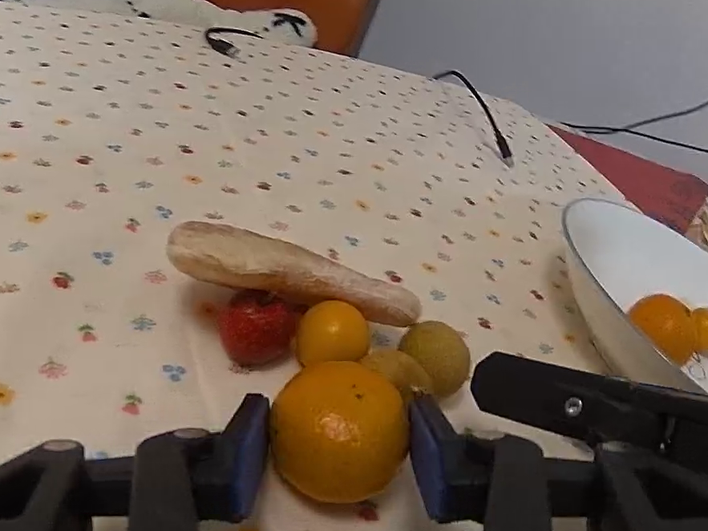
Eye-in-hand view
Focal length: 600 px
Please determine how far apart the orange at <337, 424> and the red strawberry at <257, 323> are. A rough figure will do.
6 cm.
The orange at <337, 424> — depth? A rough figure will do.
14 cm.
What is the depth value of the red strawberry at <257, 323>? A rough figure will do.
19 cm.
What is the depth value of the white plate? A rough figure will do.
35 cm.
